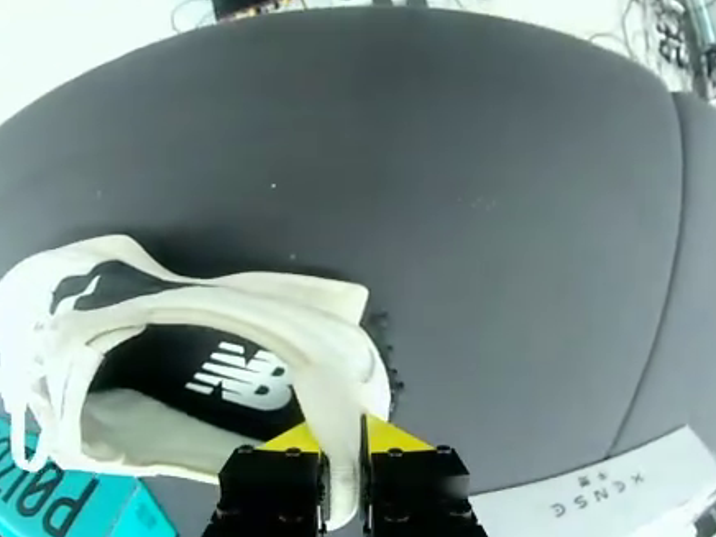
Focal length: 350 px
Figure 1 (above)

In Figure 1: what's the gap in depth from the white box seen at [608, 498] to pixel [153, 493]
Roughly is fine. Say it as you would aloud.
eight centimetres
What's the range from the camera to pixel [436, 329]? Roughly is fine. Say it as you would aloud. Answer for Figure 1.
twenty-two centimetres
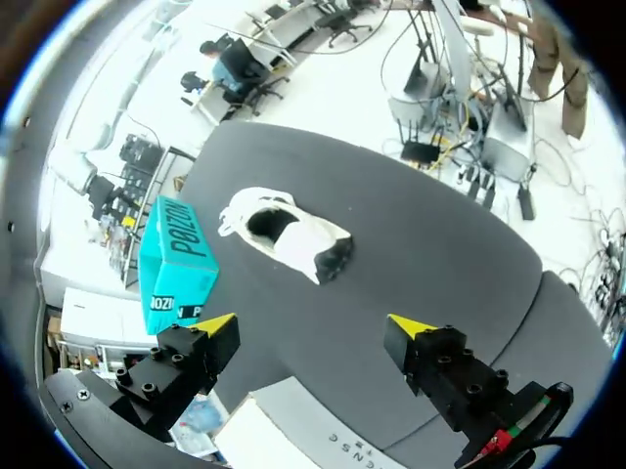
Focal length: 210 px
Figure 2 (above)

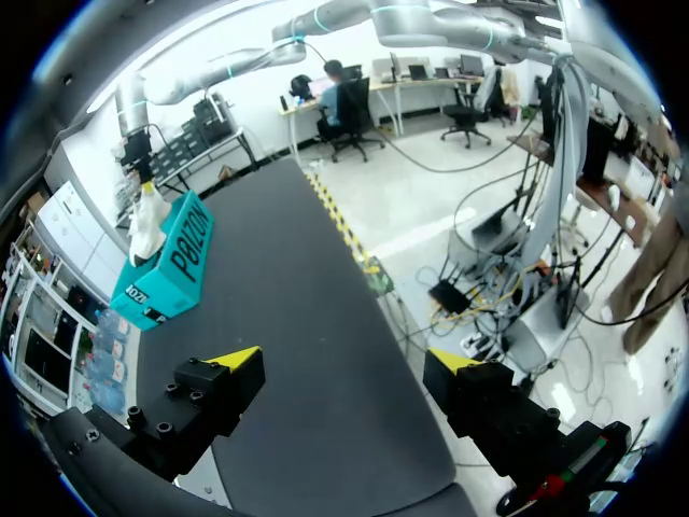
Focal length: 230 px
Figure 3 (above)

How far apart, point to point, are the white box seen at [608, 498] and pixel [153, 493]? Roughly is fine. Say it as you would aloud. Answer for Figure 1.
fifty centimetres
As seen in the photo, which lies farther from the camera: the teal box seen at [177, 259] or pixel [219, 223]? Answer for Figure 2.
pixel [219, 223]
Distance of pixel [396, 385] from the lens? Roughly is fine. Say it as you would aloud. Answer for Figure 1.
twenty-three centimetres
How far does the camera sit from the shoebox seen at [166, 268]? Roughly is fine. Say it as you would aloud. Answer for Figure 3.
forty-one centimetres
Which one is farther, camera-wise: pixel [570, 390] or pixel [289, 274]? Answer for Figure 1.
pixel [570, 390]
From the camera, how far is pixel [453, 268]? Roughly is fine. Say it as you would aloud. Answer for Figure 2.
twenty-two centimetres
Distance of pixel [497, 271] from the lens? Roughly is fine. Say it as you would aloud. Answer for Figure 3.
ninety-eight centimetres
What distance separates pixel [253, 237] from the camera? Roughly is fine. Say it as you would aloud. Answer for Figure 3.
sixty-one centimetres
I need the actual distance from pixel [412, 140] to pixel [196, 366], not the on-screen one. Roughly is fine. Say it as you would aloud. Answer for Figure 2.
one hundred twenty-one centimetres
